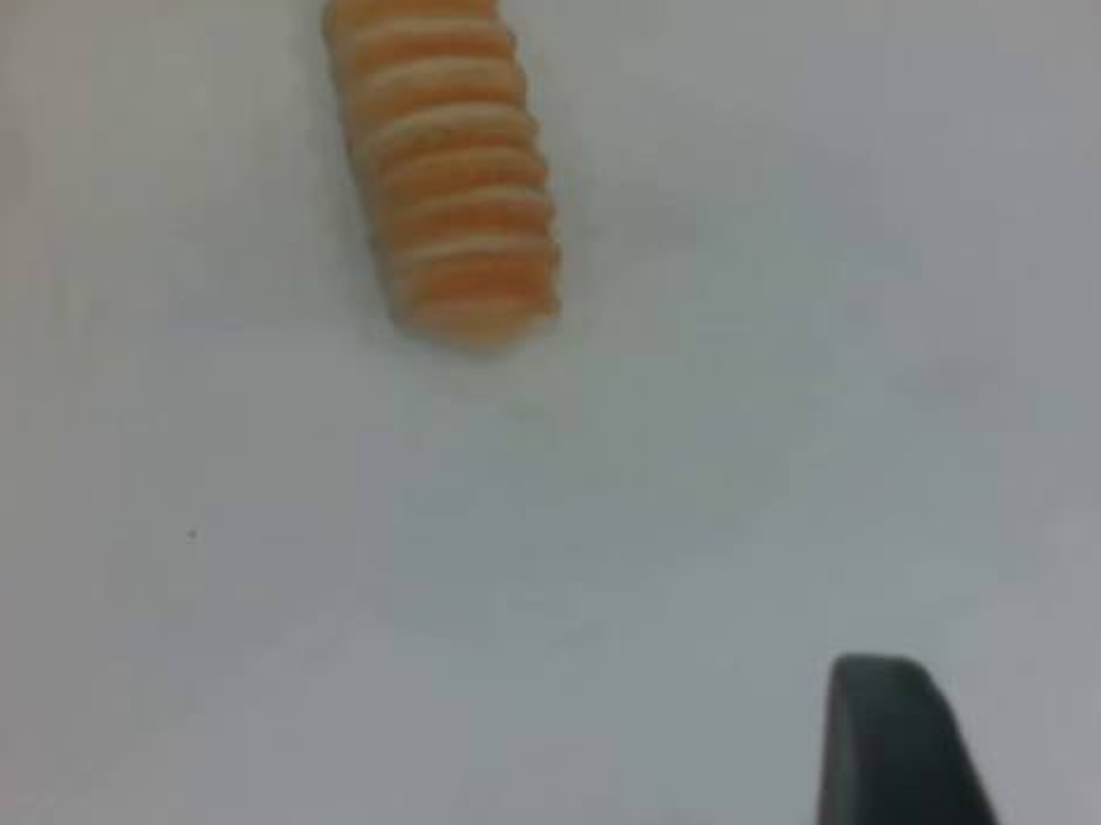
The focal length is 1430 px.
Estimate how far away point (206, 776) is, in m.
0.436
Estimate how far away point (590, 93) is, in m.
0.519
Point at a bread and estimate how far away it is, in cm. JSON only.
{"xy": [444, 234], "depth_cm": 45.3}
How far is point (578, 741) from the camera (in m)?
0.448
